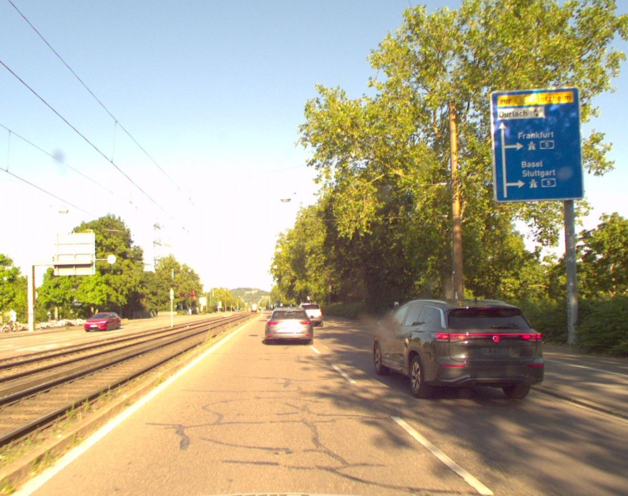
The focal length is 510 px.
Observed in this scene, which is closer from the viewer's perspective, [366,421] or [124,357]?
[366,421]

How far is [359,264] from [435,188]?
15.3m

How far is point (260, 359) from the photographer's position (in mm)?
14402

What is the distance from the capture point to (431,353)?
25.2 feet

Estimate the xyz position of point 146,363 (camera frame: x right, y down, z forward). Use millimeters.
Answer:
(-5467, 3677, 15672)

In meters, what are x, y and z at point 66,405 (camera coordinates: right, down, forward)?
(-4.53, 2.83, 8.60)

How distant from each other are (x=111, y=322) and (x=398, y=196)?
81.8ft

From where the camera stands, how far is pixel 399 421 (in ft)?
22.1

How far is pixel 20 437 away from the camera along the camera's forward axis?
6.07m

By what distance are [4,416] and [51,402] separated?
52.1 inches

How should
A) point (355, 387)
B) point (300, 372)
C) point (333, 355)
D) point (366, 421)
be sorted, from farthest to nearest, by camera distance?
1. point (333, 355)
2. point (300, 372)
3. point (355, 387)
4. point (366, 421)

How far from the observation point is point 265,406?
751 cm

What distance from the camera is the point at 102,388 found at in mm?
10633

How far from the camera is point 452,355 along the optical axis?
718 cm

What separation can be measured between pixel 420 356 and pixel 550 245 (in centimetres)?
2339

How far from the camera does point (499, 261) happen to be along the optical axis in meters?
33.3

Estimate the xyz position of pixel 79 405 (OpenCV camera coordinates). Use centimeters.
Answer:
(-402, 264, 807)

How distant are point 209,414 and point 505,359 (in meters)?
3.94

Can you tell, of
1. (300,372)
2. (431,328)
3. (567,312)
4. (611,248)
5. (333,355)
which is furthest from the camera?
(611,248)

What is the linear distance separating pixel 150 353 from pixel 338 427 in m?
14.3

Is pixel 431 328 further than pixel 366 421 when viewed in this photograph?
Yes

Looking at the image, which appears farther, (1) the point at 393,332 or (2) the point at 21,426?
(1) the point at 393,332

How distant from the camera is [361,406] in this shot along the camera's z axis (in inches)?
299
